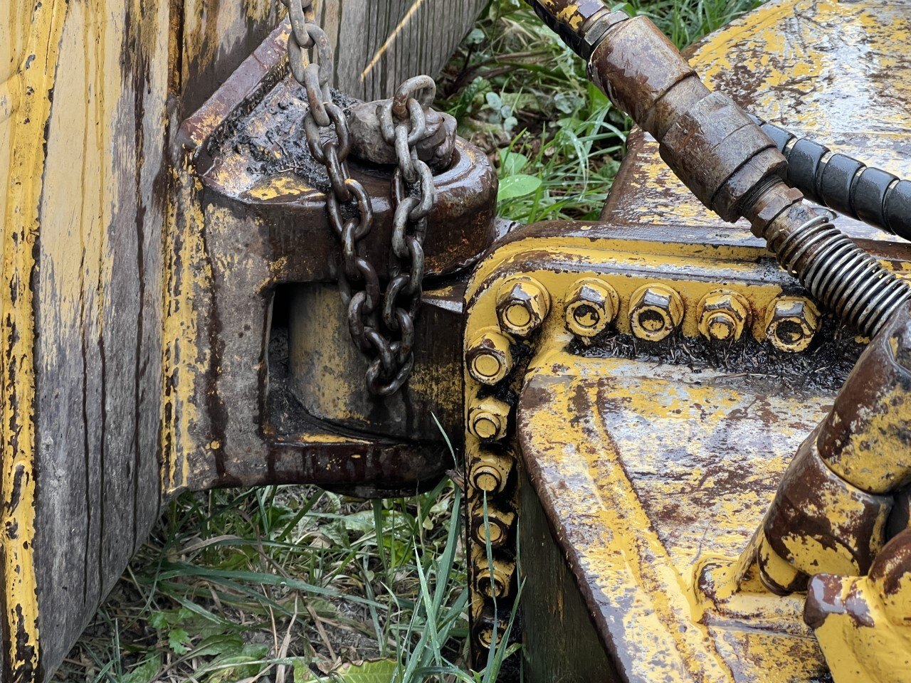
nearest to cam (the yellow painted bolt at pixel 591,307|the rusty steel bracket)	yellow painted bolt
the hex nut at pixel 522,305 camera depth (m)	1.04
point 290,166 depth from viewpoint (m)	1.16
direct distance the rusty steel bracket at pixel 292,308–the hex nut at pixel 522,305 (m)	0.21
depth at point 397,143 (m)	1.11
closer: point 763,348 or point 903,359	point 903,359
